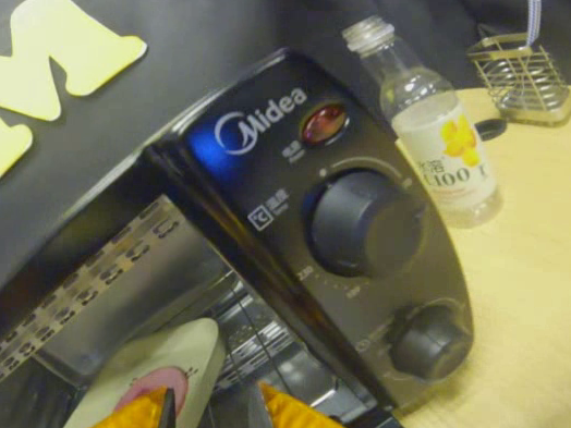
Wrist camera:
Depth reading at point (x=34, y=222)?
42.8 cm.

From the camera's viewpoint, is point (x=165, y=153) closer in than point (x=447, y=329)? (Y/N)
Y.

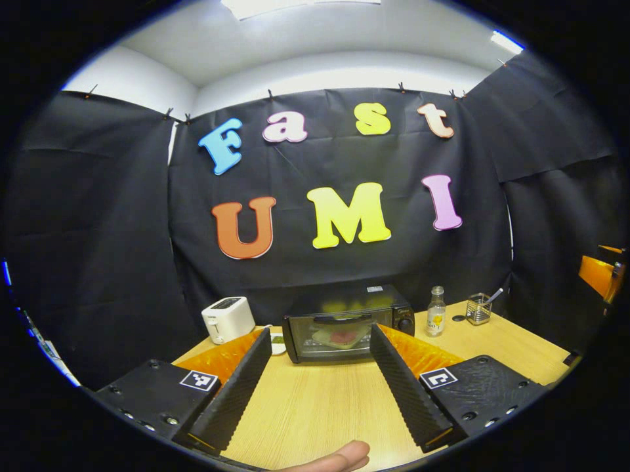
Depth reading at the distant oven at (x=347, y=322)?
44.6 cm.

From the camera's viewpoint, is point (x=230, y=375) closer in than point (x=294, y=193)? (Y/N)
Y.

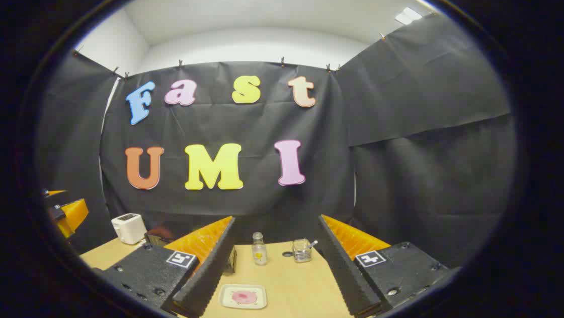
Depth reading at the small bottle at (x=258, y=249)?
55.1 cm.

